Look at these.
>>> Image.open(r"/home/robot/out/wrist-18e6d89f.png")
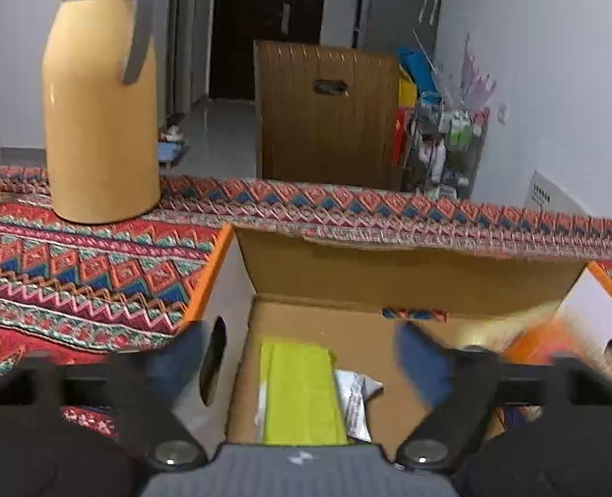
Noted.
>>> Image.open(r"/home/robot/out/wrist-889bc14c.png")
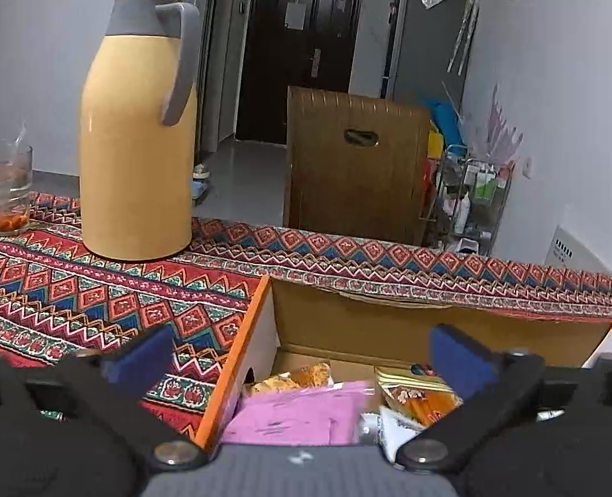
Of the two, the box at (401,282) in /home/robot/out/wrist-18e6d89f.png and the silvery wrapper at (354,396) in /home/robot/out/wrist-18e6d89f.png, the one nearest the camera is the silvery wrapper.
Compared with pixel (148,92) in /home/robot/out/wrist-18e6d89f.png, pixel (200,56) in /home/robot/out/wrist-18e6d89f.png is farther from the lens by 3470 mm.
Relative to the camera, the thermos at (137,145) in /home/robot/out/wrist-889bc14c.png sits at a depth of 398 mm.
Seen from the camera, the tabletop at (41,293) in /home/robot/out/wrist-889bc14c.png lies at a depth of 358 mm.
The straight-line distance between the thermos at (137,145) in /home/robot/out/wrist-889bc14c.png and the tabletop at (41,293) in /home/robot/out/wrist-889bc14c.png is 179 mm.
